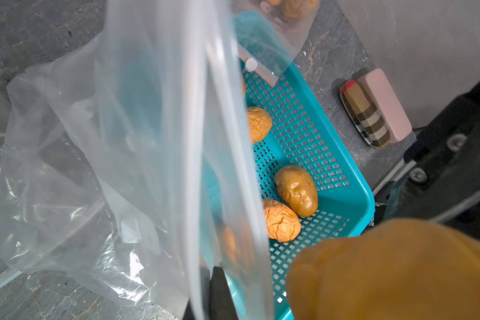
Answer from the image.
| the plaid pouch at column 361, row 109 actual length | 158mm |
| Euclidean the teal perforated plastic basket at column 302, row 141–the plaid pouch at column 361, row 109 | 204mm |
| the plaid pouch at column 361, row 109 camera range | 455mm |
